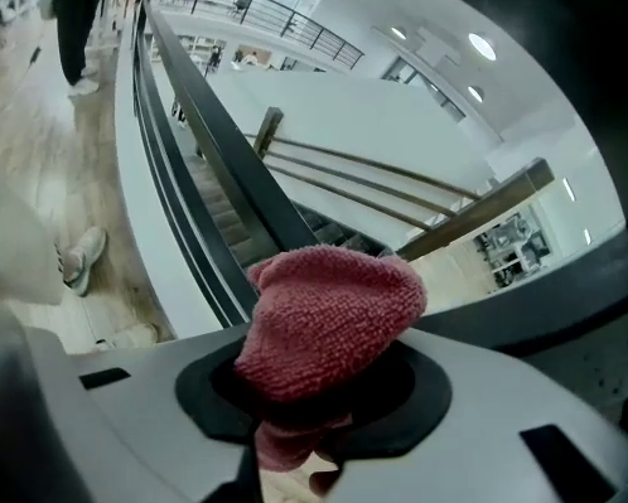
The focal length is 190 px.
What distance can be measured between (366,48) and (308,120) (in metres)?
7.895

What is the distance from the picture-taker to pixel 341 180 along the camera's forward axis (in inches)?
69.31

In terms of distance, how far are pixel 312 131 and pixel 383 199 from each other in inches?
41.14

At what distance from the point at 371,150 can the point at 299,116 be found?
95.9 centimetres

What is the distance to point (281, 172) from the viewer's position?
2222mm

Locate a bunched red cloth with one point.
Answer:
[331,314]

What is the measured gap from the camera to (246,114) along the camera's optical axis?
231.9 centimetres

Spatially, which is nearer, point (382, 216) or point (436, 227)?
point (436, 227)

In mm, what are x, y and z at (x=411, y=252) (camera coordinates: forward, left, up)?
(1518, -820, -27)

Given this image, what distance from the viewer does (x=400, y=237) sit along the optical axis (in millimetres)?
1595

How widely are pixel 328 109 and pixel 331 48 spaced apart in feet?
21.719

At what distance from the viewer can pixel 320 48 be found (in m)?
4.464

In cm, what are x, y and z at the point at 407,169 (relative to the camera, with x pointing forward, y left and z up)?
(133.2, -74.9, 63.1)

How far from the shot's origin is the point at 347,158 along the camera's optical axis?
1596 mm

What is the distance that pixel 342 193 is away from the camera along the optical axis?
5.885 feet

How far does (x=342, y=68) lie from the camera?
18.314 feet

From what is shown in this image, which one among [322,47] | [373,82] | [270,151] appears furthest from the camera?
[322,47]
